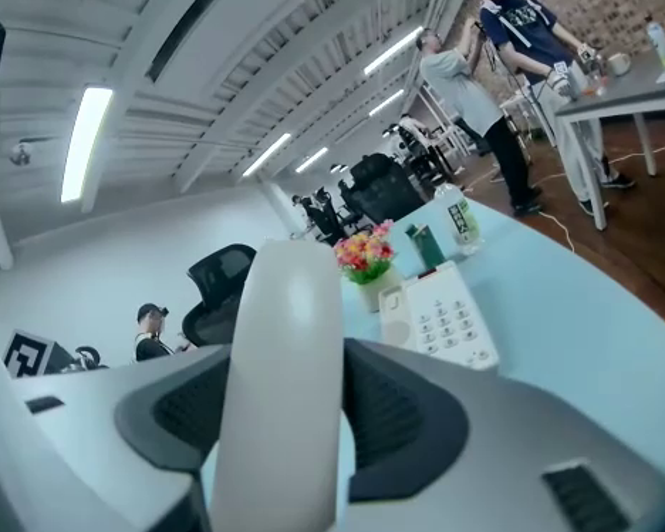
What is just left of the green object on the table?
a pot of colourful flowers
How far from the camera would you say point 294,37 is (metres)? Use a full sentence.
The depth of point 294,37 is 1.72 m.
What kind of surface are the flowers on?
a light blue tabletop
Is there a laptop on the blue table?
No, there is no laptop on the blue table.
